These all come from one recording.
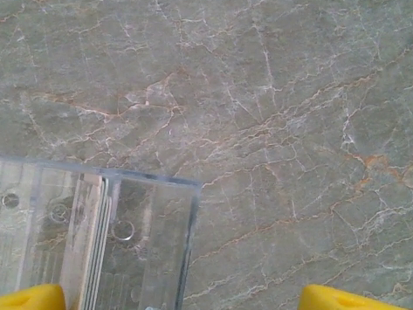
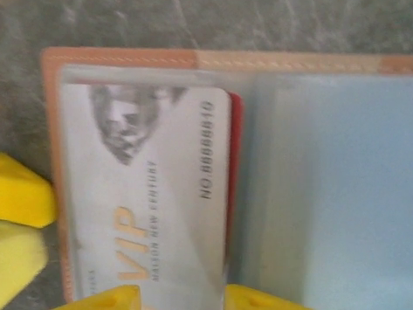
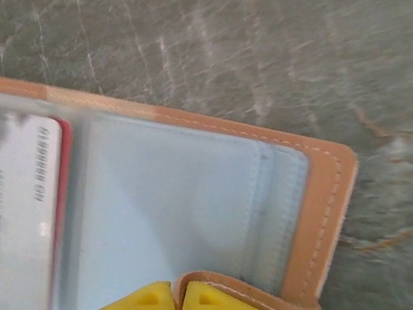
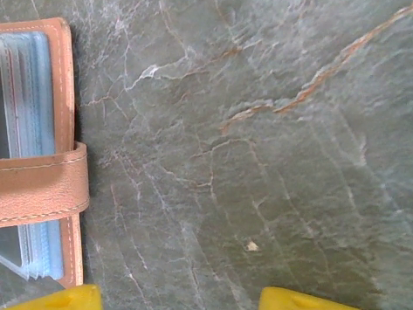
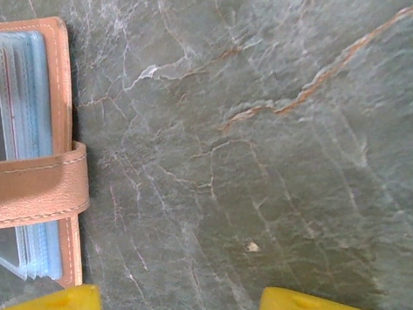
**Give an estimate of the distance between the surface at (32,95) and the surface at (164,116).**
I get 4.9 cm.

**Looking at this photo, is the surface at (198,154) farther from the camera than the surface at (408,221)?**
Yes

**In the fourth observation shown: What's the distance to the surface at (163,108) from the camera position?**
Maybe 9.9 cm.

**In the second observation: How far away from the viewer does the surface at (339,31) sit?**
7.8 cm from the camera.

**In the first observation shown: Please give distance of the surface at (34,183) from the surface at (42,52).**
6.9 cm or so.

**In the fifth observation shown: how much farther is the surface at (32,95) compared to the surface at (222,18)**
By about 2.7 cm.

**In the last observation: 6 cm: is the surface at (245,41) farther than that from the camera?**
Yes

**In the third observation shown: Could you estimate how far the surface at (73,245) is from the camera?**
Its depth is about 11.2 cm.

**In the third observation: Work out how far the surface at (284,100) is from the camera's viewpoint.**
The surface at (284,100) sits about 9.6 cm away.

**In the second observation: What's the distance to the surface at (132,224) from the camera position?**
About 10.5 cm.

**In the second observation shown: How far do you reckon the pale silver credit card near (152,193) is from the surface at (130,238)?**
approx 1.9 cm

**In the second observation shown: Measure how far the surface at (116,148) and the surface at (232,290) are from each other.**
Just about 5.2 cm.

